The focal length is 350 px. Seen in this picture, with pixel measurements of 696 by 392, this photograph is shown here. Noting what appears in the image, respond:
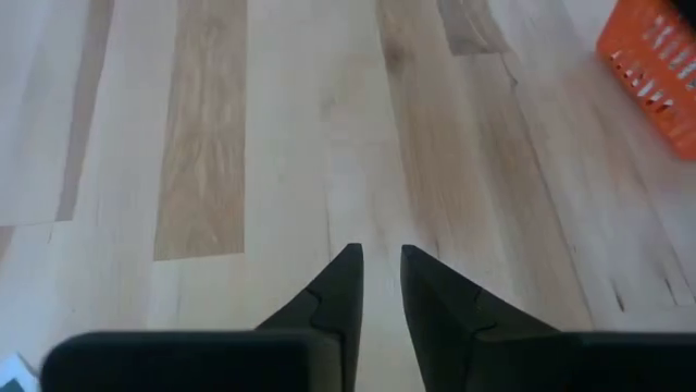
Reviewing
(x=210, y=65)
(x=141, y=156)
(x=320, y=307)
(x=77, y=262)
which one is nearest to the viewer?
(x=320, y=307)

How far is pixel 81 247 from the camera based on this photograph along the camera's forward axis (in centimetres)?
17.7

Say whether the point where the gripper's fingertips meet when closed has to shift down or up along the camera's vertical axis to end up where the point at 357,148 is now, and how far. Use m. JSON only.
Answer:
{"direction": "up", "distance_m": 0.046}

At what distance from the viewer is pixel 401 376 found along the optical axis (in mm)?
157

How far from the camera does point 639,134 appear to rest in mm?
205

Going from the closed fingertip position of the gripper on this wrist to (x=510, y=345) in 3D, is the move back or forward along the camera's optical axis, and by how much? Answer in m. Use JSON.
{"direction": "back", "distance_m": 0.061}

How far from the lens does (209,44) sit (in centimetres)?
22.7

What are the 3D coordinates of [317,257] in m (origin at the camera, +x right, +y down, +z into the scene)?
(-0.017, 0.030, 0.177)

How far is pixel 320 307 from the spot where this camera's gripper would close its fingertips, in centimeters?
4.6

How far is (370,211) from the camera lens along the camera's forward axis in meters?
0.186

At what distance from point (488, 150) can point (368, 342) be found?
123mm

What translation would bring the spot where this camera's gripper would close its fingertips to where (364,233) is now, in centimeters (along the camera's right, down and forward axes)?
(-0.3, 0.0, 7.2)

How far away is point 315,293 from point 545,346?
44mm

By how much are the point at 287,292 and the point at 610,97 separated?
0.222m

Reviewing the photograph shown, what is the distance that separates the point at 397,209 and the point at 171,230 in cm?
11.7

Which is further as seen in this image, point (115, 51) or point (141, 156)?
point (115, 51)

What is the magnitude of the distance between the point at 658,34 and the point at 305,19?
0.200m

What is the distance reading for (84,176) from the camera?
0.191 m

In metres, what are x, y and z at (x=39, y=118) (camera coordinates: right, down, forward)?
(-0.181, -0.046, 0.204)

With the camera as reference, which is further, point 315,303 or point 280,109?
point 280,109

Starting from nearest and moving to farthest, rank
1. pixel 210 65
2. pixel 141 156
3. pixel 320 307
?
1. pixel 320 307
2. pixel 141 156
3. pixel 210 65

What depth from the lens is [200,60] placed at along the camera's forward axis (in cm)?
22.2

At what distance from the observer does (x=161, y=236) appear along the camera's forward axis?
0.179 m

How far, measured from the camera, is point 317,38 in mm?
229

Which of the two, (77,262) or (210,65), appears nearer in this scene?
(77,262)

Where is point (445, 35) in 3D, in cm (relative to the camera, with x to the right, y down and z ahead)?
(6.2, -10.7, 23.2)

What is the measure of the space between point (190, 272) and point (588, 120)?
0.779 feet
